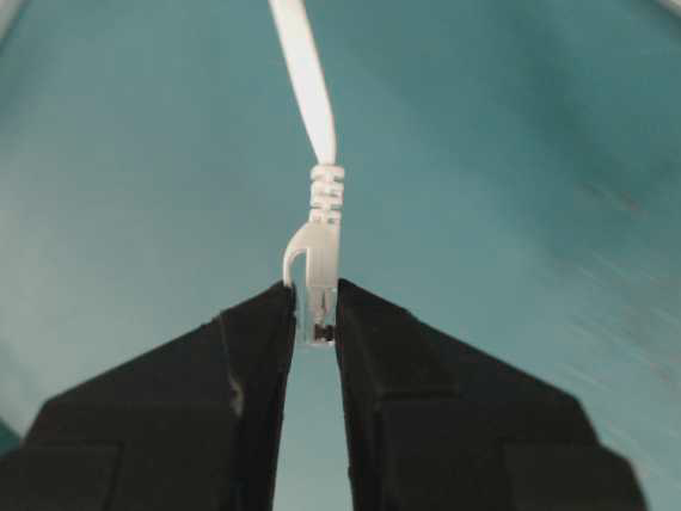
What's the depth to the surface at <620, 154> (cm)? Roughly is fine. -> I'd estimate 20 cm.
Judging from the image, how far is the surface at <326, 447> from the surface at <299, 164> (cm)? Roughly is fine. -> roughly 9 cm
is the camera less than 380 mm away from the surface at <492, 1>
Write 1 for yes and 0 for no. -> 1
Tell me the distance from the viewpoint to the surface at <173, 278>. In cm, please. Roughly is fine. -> 24 cm or so.
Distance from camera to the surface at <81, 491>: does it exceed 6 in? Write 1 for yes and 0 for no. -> 0
